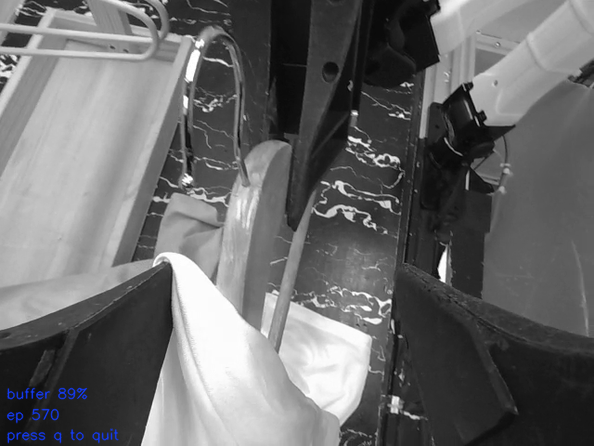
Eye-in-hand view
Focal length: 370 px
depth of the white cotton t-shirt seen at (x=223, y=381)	0.12 metres
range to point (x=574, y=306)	0.54 metres
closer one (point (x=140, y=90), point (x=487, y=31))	Point (x=140, y=90)
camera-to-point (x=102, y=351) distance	0.09 metres
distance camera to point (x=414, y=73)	0.29 metres
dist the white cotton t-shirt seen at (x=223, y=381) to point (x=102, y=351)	0.05 metres
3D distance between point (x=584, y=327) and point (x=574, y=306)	0.03 metres
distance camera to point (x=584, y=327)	0.53 metres
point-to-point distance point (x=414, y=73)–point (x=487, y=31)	0.54 metres
